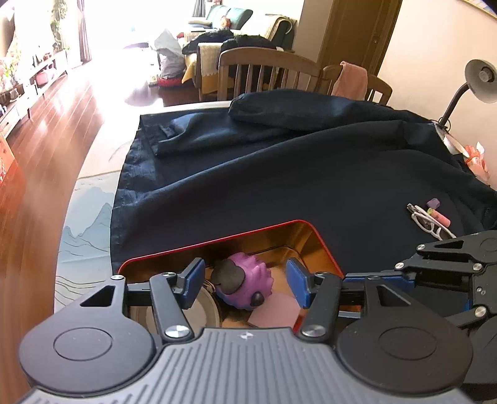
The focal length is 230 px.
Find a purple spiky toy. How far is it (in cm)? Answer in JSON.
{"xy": [248, 284], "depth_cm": 18.1}
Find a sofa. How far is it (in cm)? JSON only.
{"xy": [230, 15], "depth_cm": 228.9}
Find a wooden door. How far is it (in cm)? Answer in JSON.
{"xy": [357, 34], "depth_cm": 166.9}
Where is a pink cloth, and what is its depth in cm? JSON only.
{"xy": [354, 77], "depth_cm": 88.4}
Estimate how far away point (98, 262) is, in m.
0.221
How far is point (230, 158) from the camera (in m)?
0.352
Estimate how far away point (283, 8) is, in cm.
160.3
